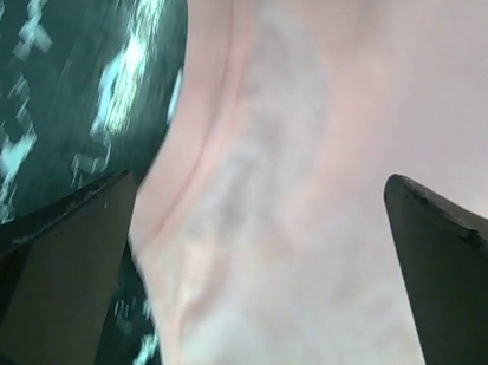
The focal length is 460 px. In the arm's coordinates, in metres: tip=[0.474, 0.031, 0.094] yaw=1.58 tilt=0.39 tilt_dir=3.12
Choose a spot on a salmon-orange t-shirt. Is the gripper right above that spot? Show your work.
Salmon-orange t-shirt: pixel (414, 7)
Going straight down, the gripper lands at: (259, 97)
Gap right in the picture ≈ 0.063 m
Gap up in the picture ≈ 0.043 m
Picture right, in the arm's axes = (cos(yaw), sin(yaw)) = (cos(1.58), sin(1.58)) = (-0.009, 1.000)
Picture up, in the arm's axes = (-sin(yaw), cos(yaw)) = (-1.000, -0.009)
Move = gap right × picture right + gap up × picture up = 0.063 × (-0.009, 1.000) + 0.043 × (-1.000, -0.009) = (-0.044, 0.063) m
Target = tip + move = (0.474, 0.031) + (-0.044, 0.063) = (0.430, 0.094) m
Length of the move = √((-0.044)² + 0.063²) = 0.077 m
Lined up (within 0.02 m)? 0.077 ≥ 0.02, so no
